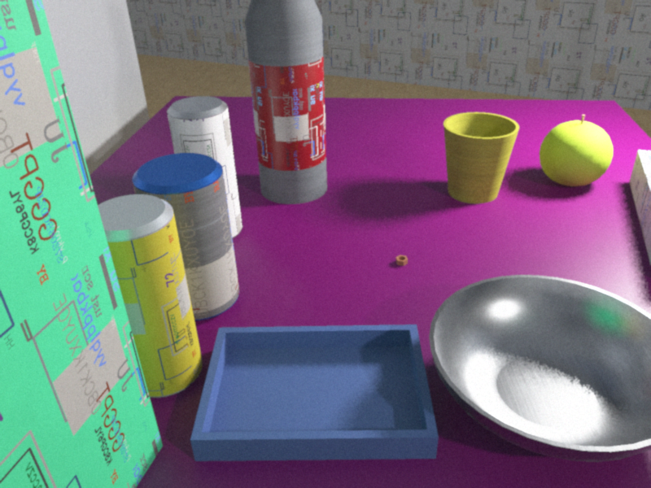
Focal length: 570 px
Prompt: Which has the larger distance to the camera, the can located at (154, 289) or the bowl located at (548, 365)?
Response: The bowl

Prompt: Which has the larger distance to the camera, the point at (436, 174) or the tray located at (316, 395)?
Response: The point at (436, 174)

Prompt: Which has the larger distance to the camera, the point at (562, 387) or the cup located at (478, 155)?
Response: The cup located at (478, 155)

Prompt: Which has the larger distance to the camera, the point at (176, 204) or the point at (364, 479)?
Response: The point at (176, 204)

Prompt: Which has the larger distance to the camera, the point at (586, 196) or the point at (633, 360)?
Response: The point at (586, 196)

